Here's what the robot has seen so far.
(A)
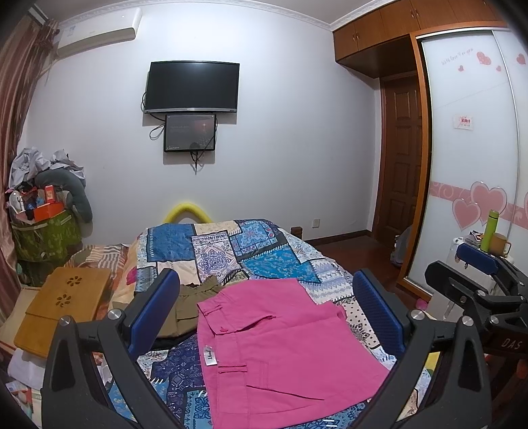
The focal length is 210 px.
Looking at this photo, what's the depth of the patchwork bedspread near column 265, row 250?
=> about 0.89 m
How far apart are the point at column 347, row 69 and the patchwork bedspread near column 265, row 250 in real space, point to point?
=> about 2.30 m
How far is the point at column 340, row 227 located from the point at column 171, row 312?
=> about 2.21 m
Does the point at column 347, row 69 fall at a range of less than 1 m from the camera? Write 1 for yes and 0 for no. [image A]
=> 0
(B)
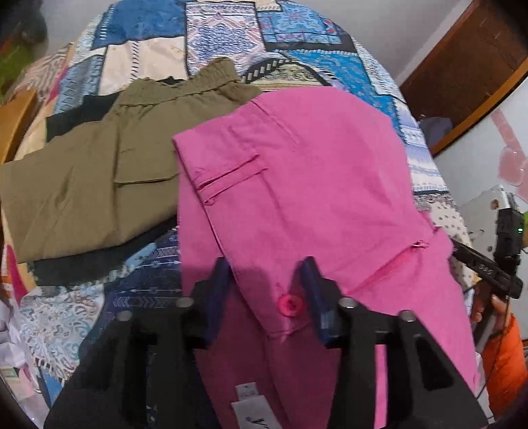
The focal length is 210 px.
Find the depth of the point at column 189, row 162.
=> about 0.14 m
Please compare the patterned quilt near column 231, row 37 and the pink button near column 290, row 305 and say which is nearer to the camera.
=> the pink button
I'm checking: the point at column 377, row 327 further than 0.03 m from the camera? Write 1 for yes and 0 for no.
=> 1
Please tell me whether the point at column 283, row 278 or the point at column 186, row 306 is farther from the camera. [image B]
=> the point at column 283, row 278
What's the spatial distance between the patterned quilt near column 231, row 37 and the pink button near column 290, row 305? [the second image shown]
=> about 0.49 m
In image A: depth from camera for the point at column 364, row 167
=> about 2.29 m
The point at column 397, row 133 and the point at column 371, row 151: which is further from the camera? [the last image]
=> the point at column 397, row 133
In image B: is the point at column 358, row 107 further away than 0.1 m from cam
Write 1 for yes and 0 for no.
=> 1
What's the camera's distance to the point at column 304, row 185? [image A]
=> about 2.02 m
